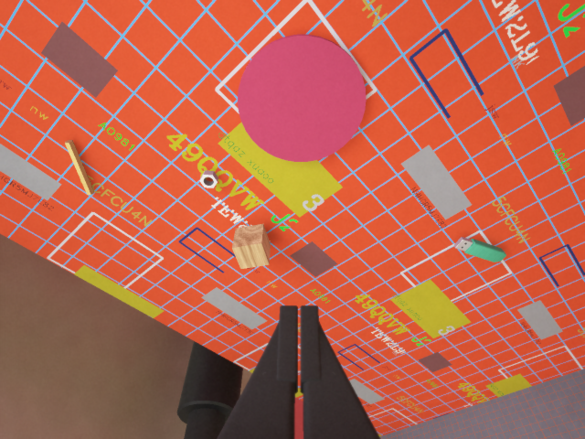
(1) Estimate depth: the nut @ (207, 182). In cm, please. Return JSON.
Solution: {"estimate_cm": 31.4}
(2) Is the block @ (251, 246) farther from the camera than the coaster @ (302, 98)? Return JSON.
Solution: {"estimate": true}
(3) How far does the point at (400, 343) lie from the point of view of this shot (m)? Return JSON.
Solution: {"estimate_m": 0.466}
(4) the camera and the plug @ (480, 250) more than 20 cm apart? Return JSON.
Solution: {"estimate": true}
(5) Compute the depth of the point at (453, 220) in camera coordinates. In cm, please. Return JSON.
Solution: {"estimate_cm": 34.4}
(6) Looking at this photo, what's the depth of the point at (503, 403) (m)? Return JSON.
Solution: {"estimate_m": 0.544}
